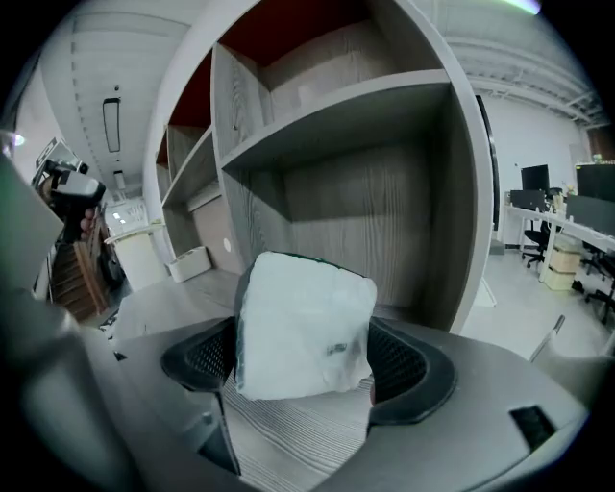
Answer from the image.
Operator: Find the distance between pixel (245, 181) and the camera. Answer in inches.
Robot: 7.7
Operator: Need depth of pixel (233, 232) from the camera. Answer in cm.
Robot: 19.4
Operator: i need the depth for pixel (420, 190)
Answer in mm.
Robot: 162
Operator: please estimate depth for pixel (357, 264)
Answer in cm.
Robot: 24.7
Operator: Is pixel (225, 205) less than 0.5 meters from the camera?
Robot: Yes.
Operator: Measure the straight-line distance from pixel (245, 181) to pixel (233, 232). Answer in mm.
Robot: 78
